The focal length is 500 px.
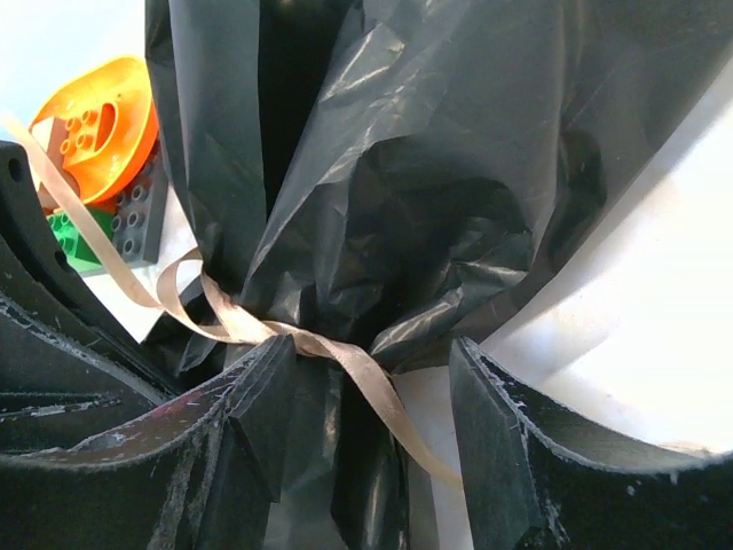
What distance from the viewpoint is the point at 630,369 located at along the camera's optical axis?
0.480ft

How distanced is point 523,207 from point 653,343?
0.200 feet

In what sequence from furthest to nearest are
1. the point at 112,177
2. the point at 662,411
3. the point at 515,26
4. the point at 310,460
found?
the point at 112,177
the point at 310,460
the point at 662,411
the point at 515,26

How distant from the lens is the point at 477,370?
0.111m

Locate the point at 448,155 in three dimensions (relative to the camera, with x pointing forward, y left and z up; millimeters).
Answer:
(121, -20, 29)

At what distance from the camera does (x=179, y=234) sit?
0.903ft

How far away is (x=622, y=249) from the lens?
156mm

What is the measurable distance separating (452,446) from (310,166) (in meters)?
0.106

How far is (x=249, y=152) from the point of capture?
15.8cm

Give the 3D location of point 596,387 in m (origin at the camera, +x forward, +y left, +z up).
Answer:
(0.150, -0.071, -0.035)

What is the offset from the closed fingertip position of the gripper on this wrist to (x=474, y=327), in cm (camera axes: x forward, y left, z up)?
(0.8, -3.4, 0.5)

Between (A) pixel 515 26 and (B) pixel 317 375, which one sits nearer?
(A) pixel 515 26

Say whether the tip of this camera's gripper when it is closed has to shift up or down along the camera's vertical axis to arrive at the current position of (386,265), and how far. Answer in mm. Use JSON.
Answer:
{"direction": "up", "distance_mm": 24}

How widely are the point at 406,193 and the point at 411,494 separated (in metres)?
0.106

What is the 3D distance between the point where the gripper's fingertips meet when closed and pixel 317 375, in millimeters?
25

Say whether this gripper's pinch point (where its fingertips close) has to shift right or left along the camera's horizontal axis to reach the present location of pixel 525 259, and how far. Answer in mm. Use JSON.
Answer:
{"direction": "right", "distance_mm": 43}

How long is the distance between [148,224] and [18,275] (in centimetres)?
13.3

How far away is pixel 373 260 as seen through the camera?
0.454 feet

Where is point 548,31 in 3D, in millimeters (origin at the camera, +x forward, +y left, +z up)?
(116, -43, 58)

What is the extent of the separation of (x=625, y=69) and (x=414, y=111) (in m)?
0.065

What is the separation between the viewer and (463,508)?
0.534 ft

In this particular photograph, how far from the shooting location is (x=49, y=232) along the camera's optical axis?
172 mm

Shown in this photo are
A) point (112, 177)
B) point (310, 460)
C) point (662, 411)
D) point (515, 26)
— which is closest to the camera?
point (515, 26)

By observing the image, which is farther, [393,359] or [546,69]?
[393,359]

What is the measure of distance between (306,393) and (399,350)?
0.129 feet

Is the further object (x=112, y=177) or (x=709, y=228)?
(x=112, y=177)

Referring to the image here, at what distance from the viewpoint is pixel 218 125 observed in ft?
0.521
